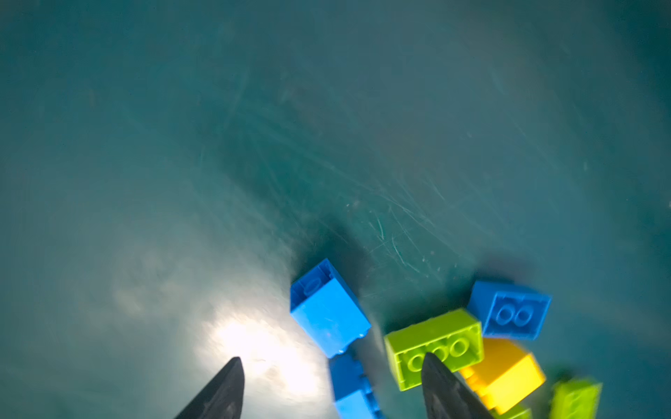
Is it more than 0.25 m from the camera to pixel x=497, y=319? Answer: Nope
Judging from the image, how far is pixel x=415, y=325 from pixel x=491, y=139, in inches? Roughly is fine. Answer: About 5 in
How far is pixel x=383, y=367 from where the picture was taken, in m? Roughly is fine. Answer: About 0.19 m
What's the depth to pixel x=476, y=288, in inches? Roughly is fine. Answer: About 7 in
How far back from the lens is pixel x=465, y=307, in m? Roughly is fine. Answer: About 0.19 m
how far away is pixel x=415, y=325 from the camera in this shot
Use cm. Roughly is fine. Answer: About 17 cm
